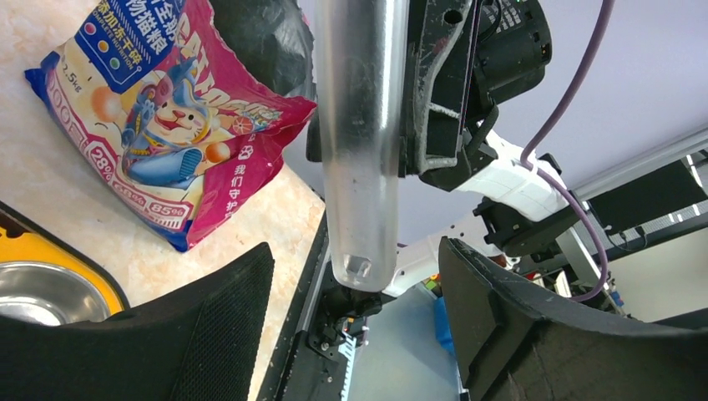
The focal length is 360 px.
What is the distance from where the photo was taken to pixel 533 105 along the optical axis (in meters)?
0.659

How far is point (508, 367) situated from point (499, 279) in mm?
25

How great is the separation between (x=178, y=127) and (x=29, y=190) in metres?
0.210

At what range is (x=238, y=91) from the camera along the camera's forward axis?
0.317m

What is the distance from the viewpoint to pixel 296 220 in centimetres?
75.0

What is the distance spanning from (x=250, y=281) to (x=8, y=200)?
44.3 cm

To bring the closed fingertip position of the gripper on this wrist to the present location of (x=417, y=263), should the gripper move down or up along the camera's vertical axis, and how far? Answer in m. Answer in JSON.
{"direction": "down", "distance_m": 0.078}

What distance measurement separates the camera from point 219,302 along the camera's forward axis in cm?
8.9

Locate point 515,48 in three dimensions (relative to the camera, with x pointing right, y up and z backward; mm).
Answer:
(104, 101, -240)

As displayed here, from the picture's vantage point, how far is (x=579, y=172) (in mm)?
708

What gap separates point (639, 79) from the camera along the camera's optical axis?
0.597 metres

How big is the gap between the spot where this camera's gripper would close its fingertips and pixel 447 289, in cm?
3.8

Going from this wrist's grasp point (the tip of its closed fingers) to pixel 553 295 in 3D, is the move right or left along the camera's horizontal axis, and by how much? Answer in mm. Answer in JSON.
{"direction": "right", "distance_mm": 48}

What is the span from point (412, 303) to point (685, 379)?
3.096 feet

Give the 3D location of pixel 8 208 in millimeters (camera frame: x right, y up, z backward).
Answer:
(-374, -8, -380)

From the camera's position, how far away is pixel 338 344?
65.7 centimetres

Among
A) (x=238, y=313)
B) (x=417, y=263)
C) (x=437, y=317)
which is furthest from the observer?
(x=437, y=317)

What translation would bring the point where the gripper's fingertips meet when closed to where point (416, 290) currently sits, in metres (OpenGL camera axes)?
(0.156, -0.229, -0.849)

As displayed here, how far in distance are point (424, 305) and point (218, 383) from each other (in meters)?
0.962

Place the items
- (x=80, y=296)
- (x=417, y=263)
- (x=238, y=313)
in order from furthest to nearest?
(x=417, y=263)
(x=80, y=296)
(x=238, y=313)

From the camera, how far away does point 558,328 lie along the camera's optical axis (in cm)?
6.3

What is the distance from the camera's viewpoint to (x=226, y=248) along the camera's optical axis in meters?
0.581

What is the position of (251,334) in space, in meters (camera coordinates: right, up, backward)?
(-0.035, -0.043, -0.115)

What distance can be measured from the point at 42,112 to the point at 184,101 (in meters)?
0.277

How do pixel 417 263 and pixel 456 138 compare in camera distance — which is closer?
pixel 456 138

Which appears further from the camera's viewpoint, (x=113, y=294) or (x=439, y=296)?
(x=439, y=296)

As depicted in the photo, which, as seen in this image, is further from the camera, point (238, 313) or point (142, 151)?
point (142, 151)
